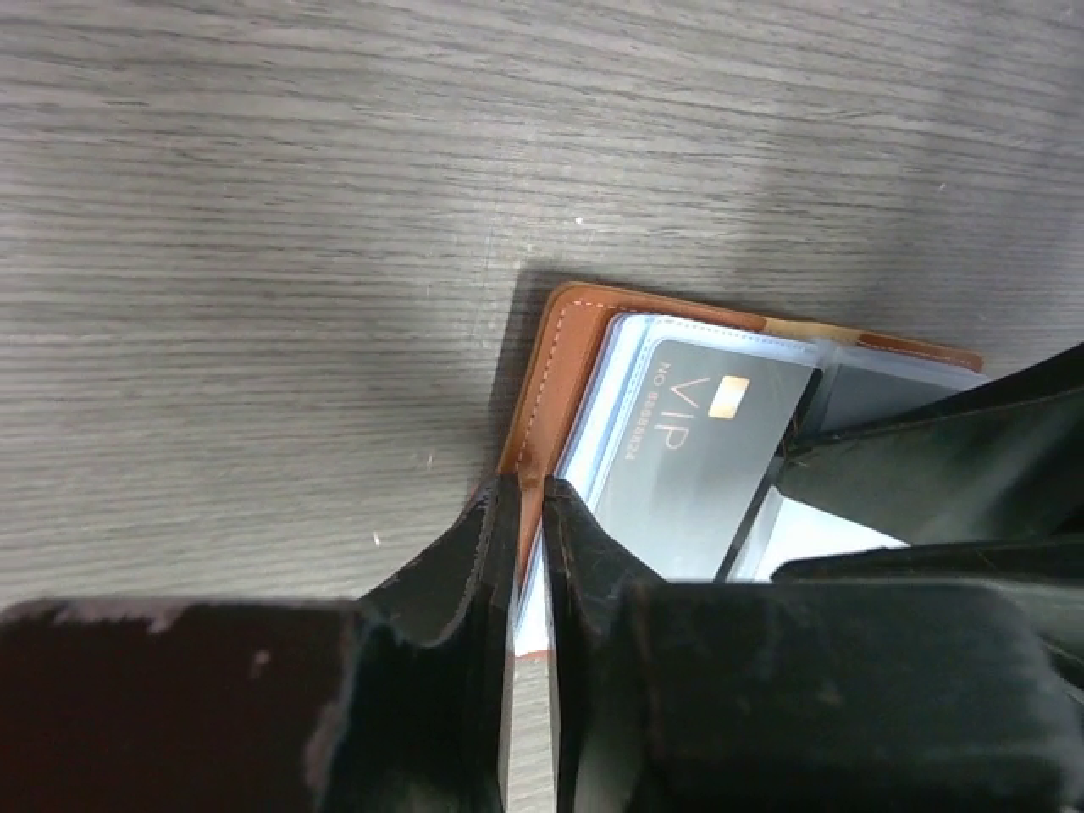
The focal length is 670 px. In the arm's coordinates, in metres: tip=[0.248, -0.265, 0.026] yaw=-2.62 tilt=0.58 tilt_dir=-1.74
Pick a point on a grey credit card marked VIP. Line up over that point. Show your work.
Grey credit card marked VIP: pixel (713, 410)
Spot straight below the gripper: (508, 465)
Error right in the picture ≈ 0.049 m
Error up in the picture ≈ 0.011 m
Picture right, in the arm's axes = (cos(yaw), sin(yaw)) = (cos(-2.62), sin(-2.62)) = (-0.867, -0.498)
Picture up, in the arm's axes = (-sin(yaw), cos(yaw)) = (0.498, -0.867)
Move = error right · picture right + error up · picture up = 0.049 · (-0.867, -0.498) + 0.011 · (0.498, -0.867) = (-0.037, -0.034) m
Target = tip + move = (0.248, -0.265) + (-0.037, -0.034) = (0.211, -0.299) m
Distance to move = √((-0.037)² + (-0.034)²) = 0.050 m
Lined up before the move (within 0.02 m)? 0.050 ≥ 0.02, so no
